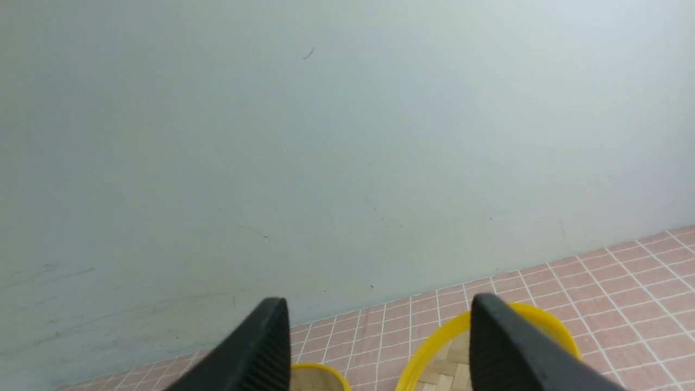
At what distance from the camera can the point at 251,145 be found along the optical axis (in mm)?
815

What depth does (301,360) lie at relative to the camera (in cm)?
81.6

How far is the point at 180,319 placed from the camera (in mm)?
966

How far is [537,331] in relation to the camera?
9.3 cm

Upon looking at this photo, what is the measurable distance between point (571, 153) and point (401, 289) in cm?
36.3

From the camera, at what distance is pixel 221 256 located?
90.3cm

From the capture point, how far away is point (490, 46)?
2.339 ft

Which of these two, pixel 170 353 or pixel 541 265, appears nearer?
pixel 541 265

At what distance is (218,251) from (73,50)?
0.40 metres

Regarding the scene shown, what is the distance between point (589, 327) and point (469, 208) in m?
0.26

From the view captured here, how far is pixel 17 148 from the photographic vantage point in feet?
2.83

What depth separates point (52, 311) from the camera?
992 mm

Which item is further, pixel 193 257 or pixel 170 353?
pixel 170 353

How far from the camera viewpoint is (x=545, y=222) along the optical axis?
81.1 centimetres

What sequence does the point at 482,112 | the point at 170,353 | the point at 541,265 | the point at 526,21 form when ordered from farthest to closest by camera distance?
the point at 170,353
the point at 541,265
the point at 482,112
the point at 526,21

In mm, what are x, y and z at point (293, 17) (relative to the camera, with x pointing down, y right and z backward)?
(-274, -94, -724)

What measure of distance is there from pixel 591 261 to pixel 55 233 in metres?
0.95

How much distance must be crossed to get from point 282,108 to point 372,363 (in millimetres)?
417

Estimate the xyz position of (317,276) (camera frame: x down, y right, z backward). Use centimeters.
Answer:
(13.1, -7.4, -89.7)

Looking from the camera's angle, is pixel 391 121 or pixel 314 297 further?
pixel 314 297

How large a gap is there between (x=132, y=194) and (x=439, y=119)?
1.797ft

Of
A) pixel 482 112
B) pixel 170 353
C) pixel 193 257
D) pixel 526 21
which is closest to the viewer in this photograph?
pixel 526 21

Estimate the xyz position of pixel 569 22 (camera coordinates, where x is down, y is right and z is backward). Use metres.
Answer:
(-0.254, 0.295, -0.689)
